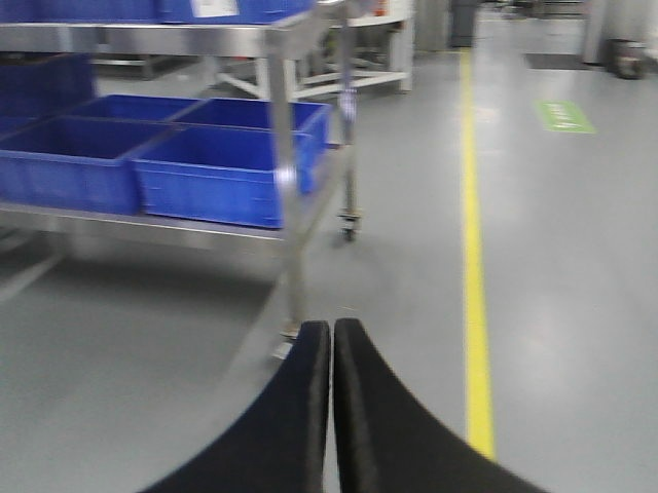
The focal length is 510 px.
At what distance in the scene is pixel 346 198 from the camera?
1990mm

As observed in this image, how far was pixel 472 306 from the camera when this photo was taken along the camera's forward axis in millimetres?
1634

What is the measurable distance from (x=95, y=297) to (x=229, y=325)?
1.699 feet

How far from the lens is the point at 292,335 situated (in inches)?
54.27

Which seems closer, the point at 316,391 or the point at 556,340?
the point at 316,391

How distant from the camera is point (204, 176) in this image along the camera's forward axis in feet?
4.252

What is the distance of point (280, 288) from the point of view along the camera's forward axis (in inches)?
69.35

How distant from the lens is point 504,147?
2.944 meters

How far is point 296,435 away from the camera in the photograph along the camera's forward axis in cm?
7.1

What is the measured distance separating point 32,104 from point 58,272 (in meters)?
0.607

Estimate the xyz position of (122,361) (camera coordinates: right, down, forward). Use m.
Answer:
(-0.586, 0.370, 1.471)

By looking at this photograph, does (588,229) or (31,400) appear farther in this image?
(588,229)

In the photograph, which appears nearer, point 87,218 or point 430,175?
point 87,218

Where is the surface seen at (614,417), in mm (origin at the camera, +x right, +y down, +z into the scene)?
(689, 445, 1230)

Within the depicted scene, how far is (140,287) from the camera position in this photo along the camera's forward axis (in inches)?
71.12

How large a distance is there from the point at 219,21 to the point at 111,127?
65.8cm

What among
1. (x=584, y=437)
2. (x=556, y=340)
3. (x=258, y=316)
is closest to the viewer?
(x=584, y=437)

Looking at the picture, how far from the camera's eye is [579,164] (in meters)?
2.681

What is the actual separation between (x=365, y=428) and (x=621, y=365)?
5.141 ft

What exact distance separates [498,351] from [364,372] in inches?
57.78

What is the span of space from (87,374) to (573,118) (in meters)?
3.257

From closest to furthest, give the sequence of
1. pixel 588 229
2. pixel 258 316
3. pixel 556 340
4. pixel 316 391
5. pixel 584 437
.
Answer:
pixel 316 391, pixel 584 437, pixel 556 340, pixel 258 316, pixel 588 229

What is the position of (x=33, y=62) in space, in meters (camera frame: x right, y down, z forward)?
(-0.987, -0.574, 1.722)
